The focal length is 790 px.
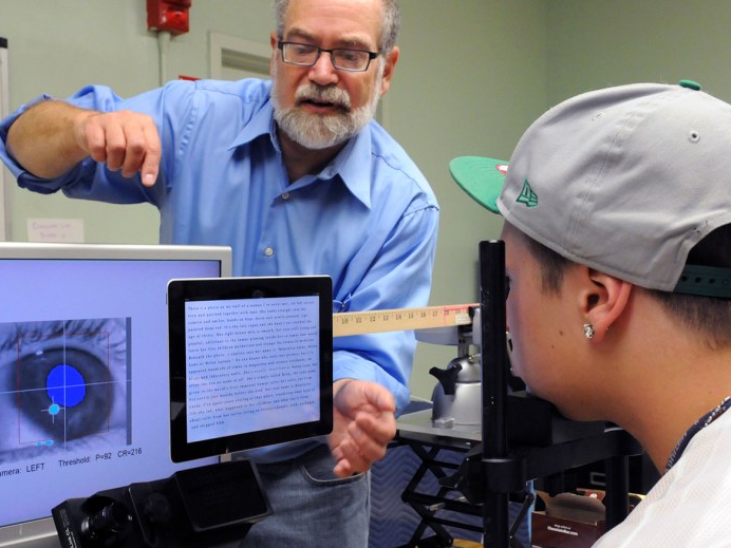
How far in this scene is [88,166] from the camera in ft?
5.03

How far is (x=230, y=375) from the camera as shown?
96 centimetres

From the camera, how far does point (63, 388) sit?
1.00 m

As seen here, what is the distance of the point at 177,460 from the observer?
36.3 inches

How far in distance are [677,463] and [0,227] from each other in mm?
2482

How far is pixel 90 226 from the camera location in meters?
2.77

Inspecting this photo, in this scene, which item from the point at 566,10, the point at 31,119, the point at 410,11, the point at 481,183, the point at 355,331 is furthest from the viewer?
the point at 566,10

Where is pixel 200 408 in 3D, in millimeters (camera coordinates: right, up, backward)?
(-195, -158, -931)

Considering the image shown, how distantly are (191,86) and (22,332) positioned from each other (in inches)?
32.2

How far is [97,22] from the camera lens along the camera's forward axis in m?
2.77

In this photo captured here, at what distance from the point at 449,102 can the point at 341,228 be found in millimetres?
2658

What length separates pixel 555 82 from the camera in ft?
15.2

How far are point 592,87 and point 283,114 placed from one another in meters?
3.32

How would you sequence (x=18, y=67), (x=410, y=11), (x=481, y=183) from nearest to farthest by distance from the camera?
(x=481, y=183), (x=18, y=67), (x=410, y=11)

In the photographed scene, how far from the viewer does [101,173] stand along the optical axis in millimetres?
1545

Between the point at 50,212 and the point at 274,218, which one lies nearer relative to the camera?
the point at 274,218

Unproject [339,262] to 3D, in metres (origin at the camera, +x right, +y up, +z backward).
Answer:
(-0.05, 0.02, -1.53)

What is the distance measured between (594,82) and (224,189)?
3.40 metres

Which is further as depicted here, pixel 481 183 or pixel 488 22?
pixel 488 22

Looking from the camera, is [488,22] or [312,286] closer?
[312,286]

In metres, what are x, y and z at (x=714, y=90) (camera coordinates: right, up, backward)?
(1.74, 0.92, -3.93)

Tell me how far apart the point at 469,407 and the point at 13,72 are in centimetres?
210

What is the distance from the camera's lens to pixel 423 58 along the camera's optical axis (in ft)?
12.7
